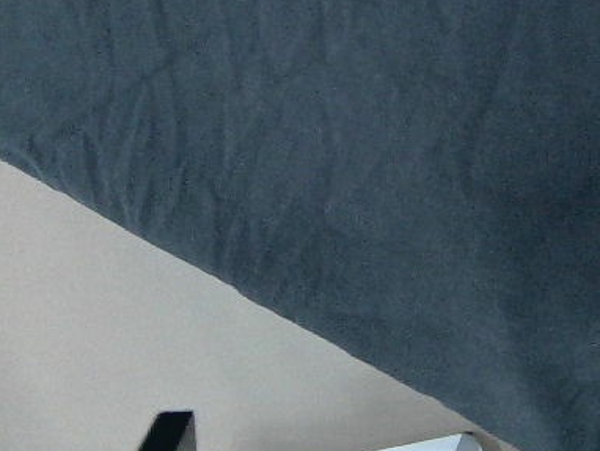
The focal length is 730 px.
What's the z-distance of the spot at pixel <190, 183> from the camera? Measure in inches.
9.5 in or so.

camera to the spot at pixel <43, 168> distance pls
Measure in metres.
Maybe 0.268 m.

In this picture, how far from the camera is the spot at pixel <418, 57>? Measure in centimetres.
Roughly 19.4 cm from the viewpoint.

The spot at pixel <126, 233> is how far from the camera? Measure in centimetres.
Approximately 26.6 cm.

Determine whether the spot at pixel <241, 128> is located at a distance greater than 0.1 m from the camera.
yes

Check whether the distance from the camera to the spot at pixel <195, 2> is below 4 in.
no

